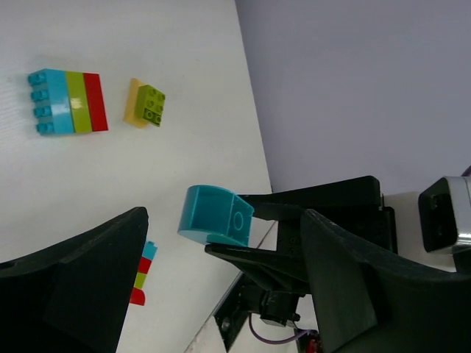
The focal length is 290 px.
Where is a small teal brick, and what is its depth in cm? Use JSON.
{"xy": [49, 95], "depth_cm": 27.6}
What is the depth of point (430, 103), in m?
0.564
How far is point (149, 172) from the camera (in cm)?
42.4
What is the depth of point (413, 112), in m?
0.585
